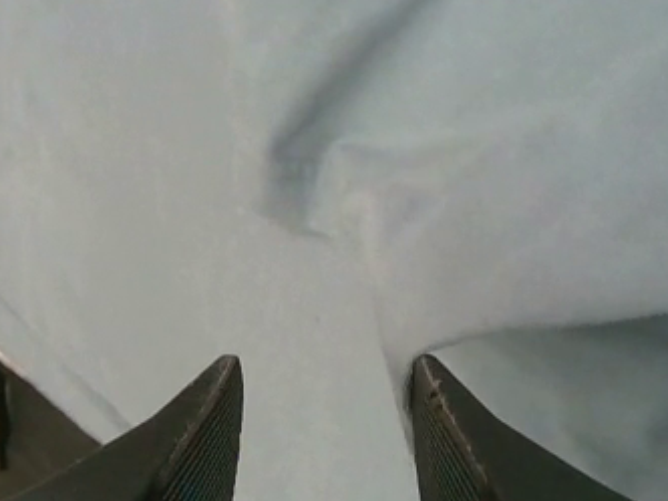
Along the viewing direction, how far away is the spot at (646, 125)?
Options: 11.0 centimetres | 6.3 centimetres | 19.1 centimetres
19.1 centimetres
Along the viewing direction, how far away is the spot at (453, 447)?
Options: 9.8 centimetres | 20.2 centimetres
9.8 centimetres
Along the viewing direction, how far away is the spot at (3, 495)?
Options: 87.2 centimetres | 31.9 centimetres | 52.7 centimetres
52.7 centimetres
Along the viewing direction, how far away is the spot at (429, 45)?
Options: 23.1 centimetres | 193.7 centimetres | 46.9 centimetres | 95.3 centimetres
23.1 centimetres
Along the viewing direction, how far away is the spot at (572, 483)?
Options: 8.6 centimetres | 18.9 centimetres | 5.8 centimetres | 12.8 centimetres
8.6 centimetres
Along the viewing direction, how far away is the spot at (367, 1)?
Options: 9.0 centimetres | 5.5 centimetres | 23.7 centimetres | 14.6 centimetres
23.7 centimetres
